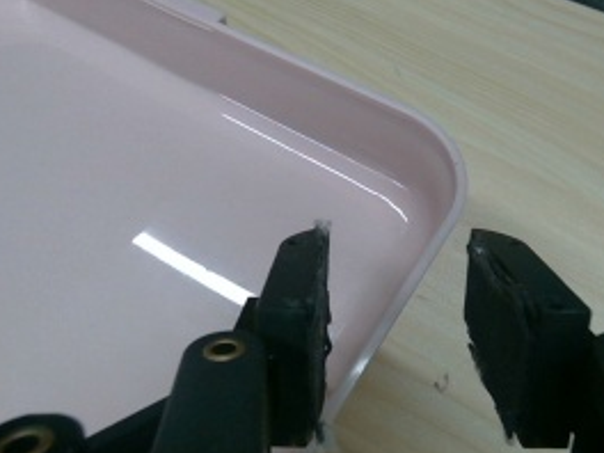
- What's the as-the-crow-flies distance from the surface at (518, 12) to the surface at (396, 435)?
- 0.237 m.
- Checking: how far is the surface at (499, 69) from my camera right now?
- 0.258 m.
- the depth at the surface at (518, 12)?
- 0.273 m.
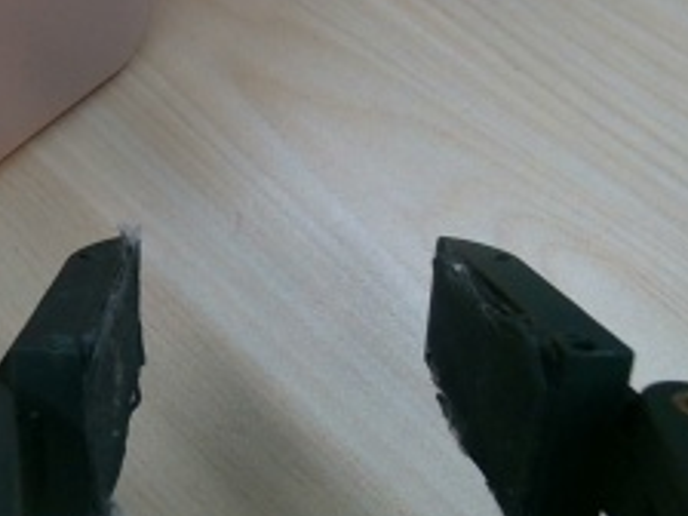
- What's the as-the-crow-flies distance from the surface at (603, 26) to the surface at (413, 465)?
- 0.140 m.
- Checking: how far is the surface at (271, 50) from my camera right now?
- 0.177 m.
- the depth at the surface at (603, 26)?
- 0.206 m.
